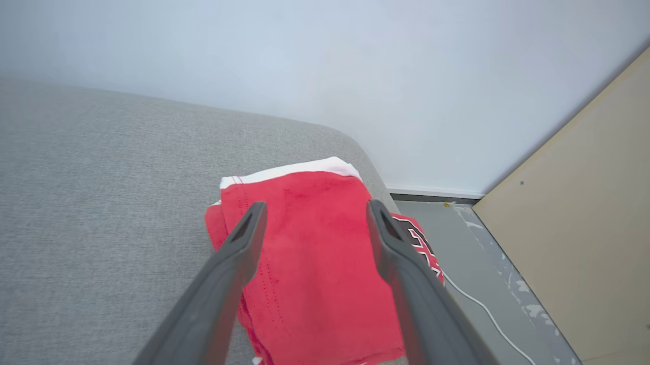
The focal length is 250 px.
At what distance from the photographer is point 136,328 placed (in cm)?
15.8

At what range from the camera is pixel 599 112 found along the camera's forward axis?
67.9cm

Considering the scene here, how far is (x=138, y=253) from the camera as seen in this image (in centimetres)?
18.5

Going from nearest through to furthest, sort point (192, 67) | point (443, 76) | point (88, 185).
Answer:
1. point (88, 185)
2. point (192, 67)
3. point (443, 76)

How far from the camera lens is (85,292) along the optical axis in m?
0.158

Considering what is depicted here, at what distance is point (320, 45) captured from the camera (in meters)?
0.469

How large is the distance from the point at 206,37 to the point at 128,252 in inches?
15.81

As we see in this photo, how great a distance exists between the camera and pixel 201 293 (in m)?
0.066

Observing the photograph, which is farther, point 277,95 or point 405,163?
point 405,163

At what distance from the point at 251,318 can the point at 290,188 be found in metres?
0.100

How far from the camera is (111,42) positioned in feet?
1.276

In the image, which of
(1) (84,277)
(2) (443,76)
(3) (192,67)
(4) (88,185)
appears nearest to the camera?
(1) (84,277)

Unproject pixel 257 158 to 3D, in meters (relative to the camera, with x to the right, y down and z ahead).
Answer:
(-0.084, -0.054, 0.305)

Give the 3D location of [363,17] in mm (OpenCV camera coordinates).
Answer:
(69, -339, 449)

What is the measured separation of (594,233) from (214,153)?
3.182 ft

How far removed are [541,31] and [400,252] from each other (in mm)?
754

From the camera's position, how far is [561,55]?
22.94 inches

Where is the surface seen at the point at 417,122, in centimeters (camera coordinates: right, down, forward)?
(24.3, -21.3, 65.9)

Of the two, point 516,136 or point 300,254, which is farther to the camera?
point 516,136

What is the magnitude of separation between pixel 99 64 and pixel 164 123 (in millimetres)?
270

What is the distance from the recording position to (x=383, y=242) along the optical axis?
87mm

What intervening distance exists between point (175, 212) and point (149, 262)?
4.9cm

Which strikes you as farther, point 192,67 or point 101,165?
point 192,67
